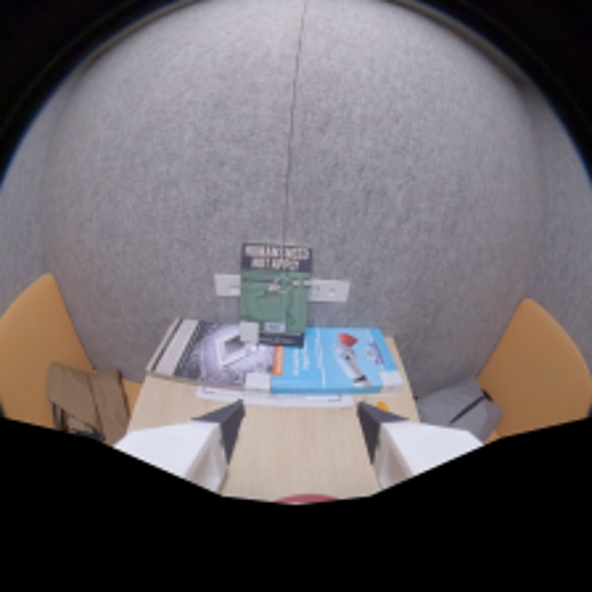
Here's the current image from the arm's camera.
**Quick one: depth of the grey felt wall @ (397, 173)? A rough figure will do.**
~381 mm

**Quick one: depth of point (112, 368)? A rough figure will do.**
~643 mm

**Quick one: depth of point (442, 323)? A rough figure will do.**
~562 mm

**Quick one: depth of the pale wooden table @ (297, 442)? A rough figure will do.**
~314 mm

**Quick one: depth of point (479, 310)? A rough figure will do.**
~549 mm

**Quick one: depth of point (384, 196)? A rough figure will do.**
~406 mm

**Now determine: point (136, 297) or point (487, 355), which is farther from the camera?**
Point (487, 355)

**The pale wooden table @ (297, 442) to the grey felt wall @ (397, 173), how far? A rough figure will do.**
~524 mm

